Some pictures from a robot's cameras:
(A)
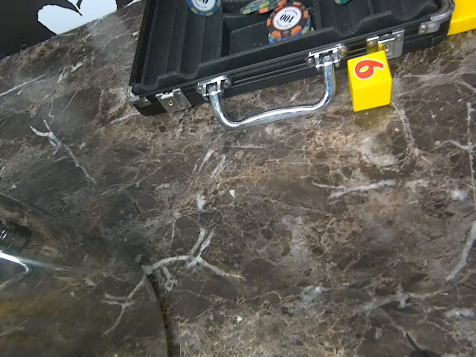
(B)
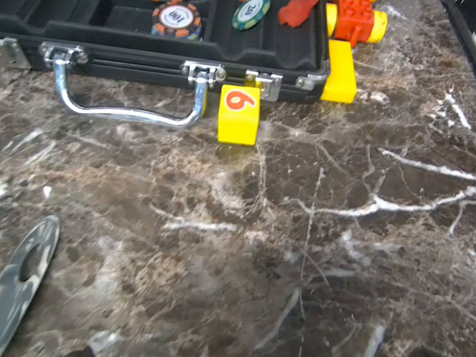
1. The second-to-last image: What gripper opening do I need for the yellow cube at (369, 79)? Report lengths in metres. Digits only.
0.030
